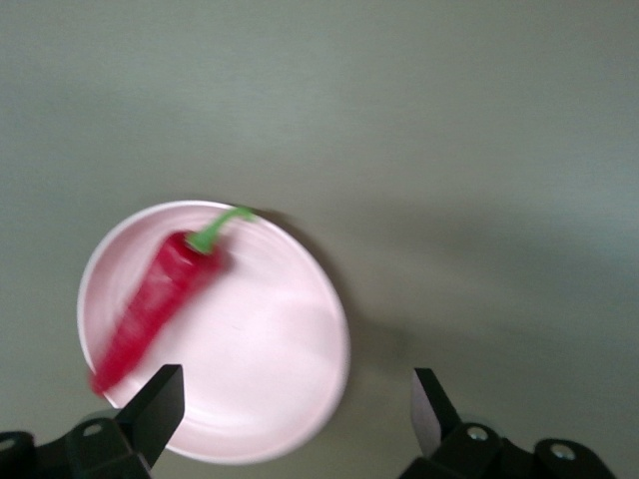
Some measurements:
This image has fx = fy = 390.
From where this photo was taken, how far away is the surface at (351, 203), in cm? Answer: 26.6 cm
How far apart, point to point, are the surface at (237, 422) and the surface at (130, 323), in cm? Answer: 11.0 cm
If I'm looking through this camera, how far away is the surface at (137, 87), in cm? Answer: 27.1 cm
